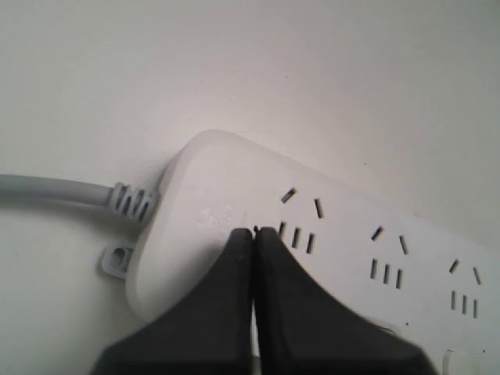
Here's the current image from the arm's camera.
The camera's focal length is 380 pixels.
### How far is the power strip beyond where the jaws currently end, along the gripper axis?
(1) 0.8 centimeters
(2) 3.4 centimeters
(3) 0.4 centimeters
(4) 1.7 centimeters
2

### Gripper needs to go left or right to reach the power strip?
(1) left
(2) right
2

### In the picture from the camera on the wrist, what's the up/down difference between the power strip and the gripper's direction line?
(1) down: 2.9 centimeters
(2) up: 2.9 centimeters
1

